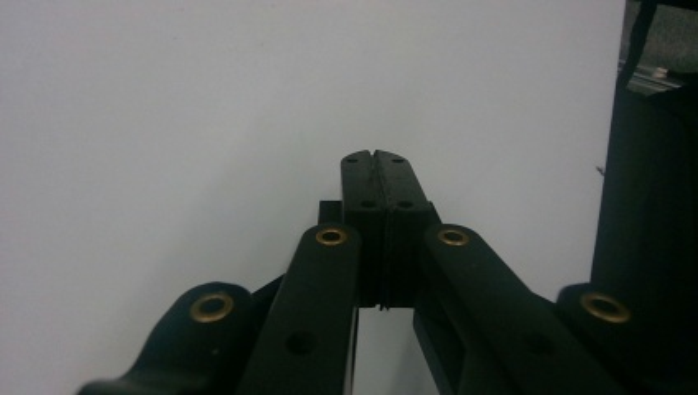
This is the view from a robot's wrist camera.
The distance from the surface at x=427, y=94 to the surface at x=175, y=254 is 119 mm.
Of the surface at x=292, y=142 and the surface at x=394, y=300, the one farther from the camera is the surface at x=292, y=142.
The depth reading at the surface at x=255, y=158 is 141 mm.
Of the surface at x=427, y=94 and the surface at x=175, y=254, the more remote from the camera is the surface at x=427, y=94.
